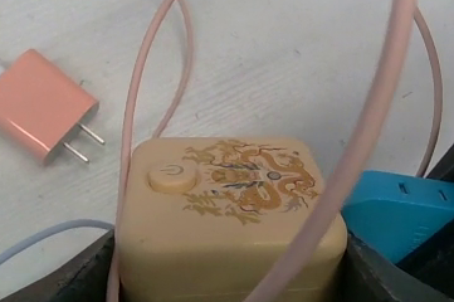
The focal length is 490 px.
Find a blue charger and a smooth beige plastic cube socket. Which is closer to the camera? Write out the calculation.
Blue charger: pixel (394, 212), depth ≈ 14.7 cm
Smooth beige plastic cube socket: pixel (215, 205), depth ≈ 12.3 cm
Depths: 12.3 < 14.7
Closer: smooth beige plastic cube socket
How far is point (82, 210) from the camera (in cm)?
25.8
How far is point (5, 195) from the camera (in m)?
0.25
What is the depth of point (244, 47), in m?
0.30
